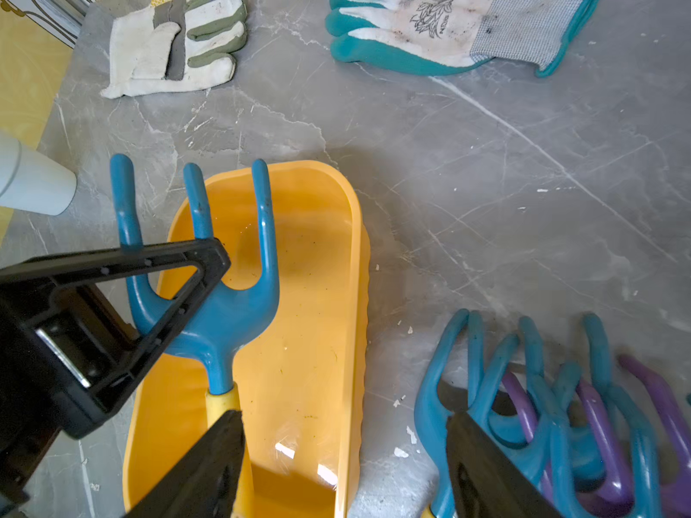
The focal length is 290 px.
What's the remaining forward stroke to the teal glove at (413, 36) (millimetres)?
254 millimetres

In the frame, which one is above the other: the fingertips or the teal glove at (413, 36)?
The teal glove at (413, 36)

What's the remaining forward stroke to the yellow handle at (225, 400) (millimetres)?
48 millimetres

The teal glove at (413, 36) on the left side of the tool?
No

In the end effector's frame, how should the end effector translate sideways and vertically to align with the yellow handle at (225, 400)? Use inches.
Left: 2.4 inches, down: 1.9 inches

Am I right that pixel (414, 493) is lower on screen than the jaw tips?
Yes

